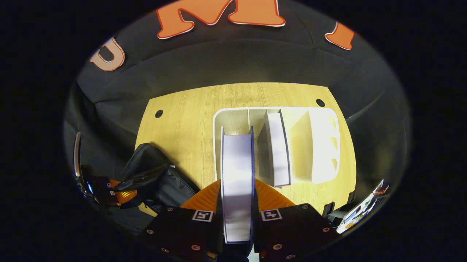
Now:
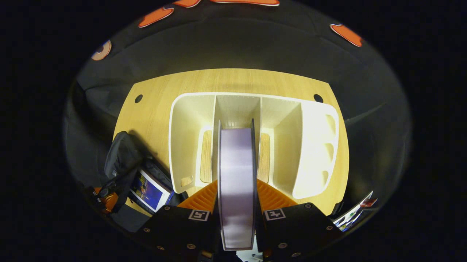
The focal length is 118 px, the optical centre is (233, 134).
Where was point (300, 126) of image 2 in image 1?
[309, 127]
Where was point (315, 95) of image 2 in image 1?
[317, 100]
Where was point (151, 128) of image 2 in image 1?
[178, 140]
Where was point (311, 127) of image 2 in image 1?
[317, 127]
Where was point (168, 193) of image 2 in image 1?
hidden
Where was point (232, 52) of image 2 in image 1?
[246, 69]
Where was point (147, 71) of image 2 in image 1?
[165, 86]
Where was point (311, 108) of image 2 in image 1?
[315, 113]
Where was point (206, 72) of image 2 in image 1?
[222, 88]
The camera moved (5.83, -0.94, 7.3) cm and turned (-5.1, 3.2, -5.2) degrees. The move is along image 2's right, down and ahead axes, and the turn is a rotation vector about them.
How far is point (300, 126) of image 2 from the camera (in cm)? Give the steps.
In image 1: (309, 127)
Lens distortion: too large to triangulate
Depth by eye ≈ 20.3 cm
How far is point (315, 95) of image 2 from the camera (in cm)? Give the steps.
In image 1: (317, 100)
Lens distortion: too large to triangulate
Depth by eye ≈ 38.6 cm
